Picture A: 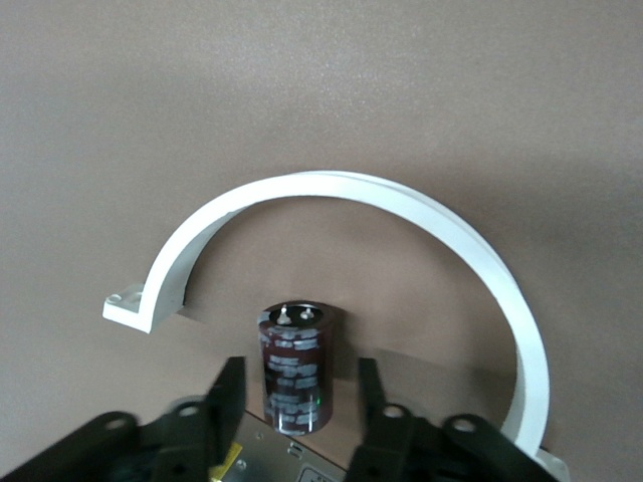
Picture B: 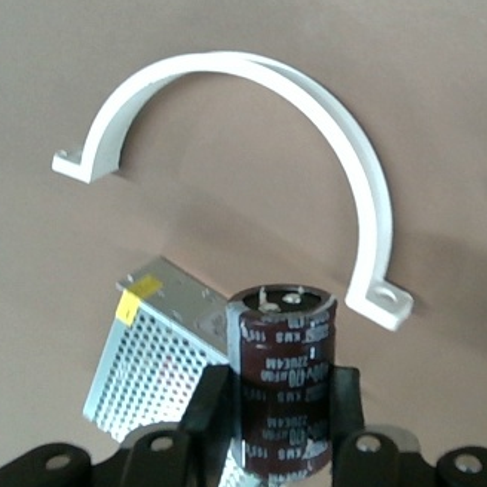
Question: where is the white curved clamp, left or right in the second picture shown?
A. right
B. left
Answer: A. right

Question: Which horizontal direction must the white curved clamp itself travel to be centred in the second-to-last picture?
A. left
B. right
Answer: B. right

